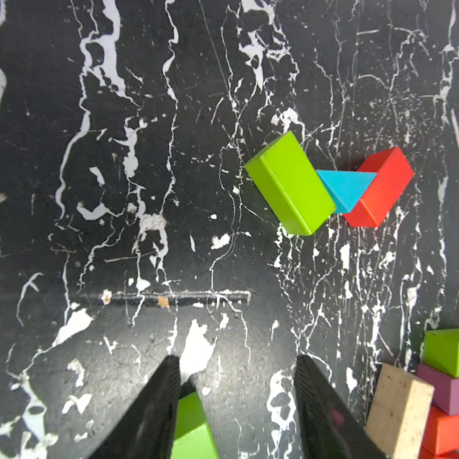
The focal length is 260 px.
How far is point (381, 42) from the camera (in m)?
0.234
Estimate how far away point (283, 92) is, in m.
0.197
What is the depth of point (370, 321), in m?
0.227
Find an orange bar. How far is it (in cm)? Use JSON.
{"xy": [452, 432], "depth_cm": 22.0}
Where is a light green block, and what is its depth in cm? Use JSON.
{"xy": [192, 438], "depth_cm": 14.1}
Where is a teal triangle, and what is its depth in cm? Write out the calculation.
Position in the image: (345, 184)
Opposite edges: (345, 212), (346, 171)
Apparent size = √((346 − 345)² + (212 − 171)²) = 41 px
Actual size ≈ 2.7 cm
Depth = focal length × actual size / apparent size = 260 × 2.7 / 41 = 17.1 cm
